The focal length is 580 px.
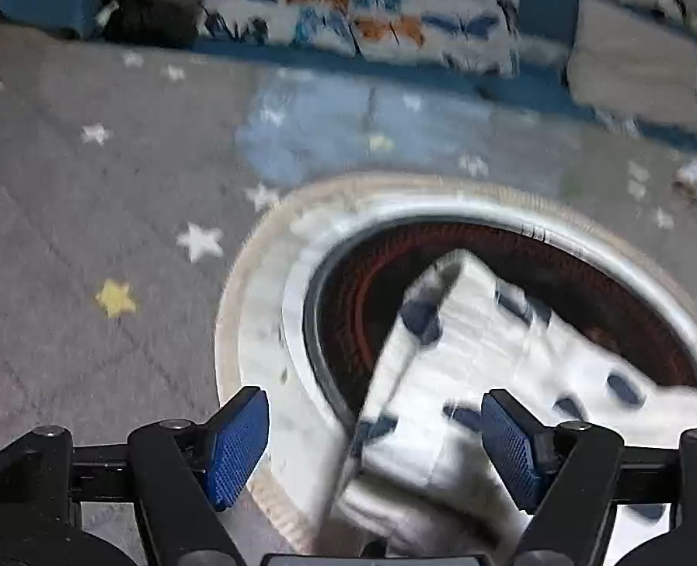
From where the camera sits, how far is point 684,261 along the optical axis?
1.293 feet

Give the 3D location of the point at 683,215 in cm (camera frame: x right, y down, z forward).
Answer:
(30.4, -6.0, 46.3)

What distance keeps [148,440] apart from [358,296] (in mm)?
203

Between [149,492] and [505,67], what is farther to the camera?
[505,67]

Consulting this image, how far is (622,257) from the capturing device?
0.384 metres

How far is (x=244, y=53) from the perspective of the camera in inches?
55.71

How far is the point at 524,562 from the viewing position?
0.200ft

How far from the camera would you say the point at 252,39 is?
1.499m

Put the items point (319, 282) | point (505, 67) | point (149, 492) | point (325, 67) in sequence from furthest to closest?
point (505, 67), point (325, 67), point (319, 282), point (149, 492)

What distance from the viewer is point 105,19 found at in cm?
124.1

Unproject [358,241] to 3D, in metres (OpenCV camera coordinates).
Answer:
(0.006, -0.024, 0.333)

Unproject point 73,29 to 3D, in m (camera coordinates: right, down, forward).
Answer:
(-0.625, -0.561, 1.107)

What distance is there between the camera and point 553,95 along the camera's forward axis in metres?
1.779

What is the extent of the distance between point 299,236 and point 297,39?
1.388m

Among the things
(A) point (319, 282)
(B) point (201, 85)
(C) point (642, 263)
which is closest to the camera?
(A) point (319, 282)

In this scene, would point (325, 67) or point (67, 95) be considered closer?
point (67, 95)

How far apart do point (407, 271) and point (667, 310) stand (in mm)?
181

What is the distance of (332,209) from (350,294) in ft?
0.251

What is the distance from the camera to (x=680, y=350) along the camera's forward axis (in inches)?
12.36

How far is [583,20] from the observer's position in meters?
1.819

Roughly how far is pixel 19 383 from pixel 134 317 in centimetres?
6.1

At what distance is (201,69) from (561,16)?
1.797 meters

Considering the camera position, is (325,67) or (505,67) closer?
(325,67)
